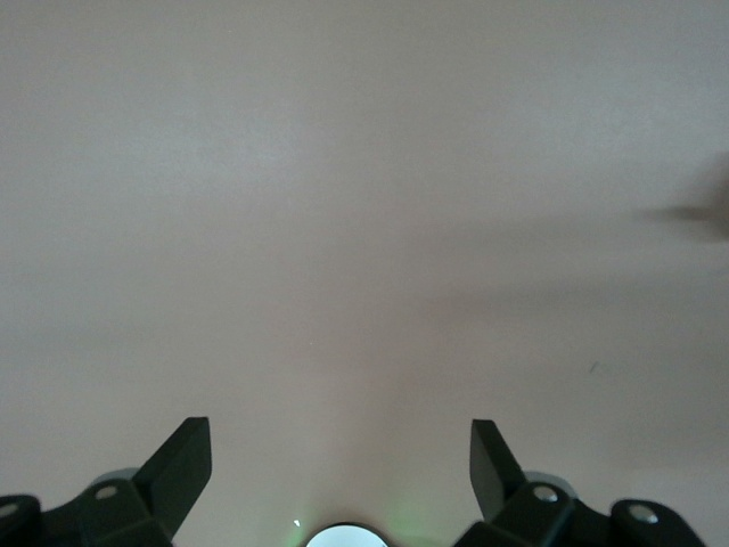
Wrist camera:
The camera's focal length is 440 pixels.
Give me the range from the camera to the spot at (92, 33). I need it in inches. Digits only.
21.6

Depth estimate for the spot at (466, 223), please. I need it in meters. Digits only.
0.595

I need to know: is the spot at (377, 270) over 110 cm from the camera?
No

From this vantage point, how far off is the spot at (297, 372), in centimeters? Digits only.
64.2

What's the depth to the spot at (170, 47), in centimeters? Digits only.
55.1

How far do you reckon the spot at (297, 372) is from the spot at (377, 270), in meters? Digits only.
0.189

